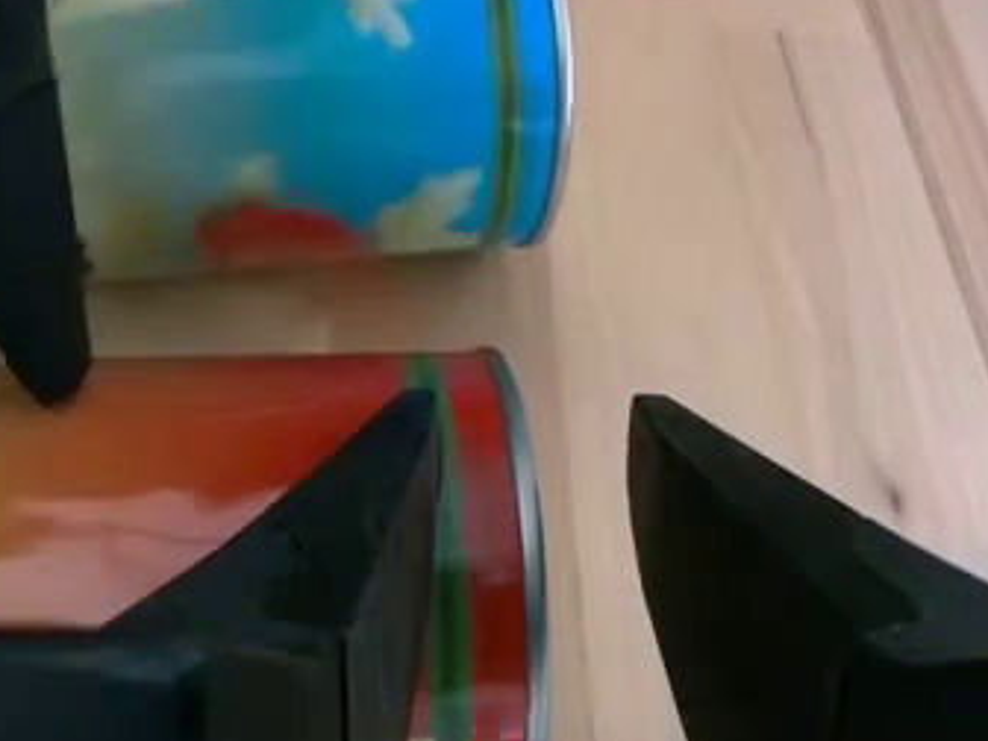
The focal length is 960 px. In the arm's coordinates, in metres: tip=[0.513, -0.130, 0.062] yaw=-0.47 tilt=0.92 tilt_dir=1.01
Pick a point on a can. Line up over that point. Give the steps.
Can: pixel (316, 54)
Going straight down, the gripper lands at: (525, 432)
Error right in the image: about -0.027 m
Error up in the image: about 0.050 m
Image right, in the arm's axes = (cos(yaw), sin(yaw)) = (cos(-0.47), sin(-0.47)) = (0.892, -0.453)
Image up, in the arm's axes = (-sin(yaw), cos(yaw)) = (0.453, 0.892)
Move = error right * image right + error up * image up = -0.027 * (0.892, -0.453) + 0.050 * (0.453, 0.892) = (-0.001, 0.057) m
Target = tip + move = (0.513, -0.130) + (-0.001, 0.057) = (0.512, -0.073) m
Distance to move = sqrt((-0.001)^2 + 0.057^2) = 0.057 m
Lined up to begin with (within 0.02 m)? 0.057 >= 0.02, so no
